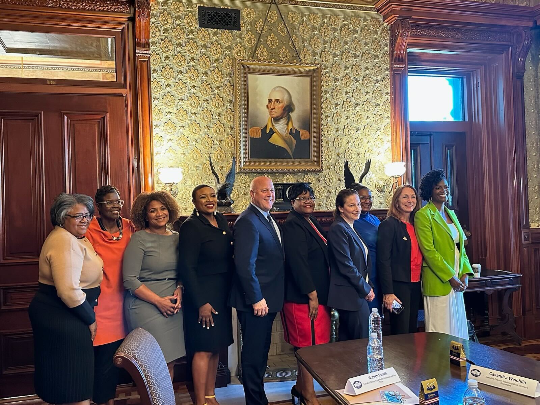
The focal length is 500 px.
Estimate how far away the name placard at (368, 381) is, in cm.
200.4
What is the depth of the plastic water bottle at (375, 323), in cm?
257.8
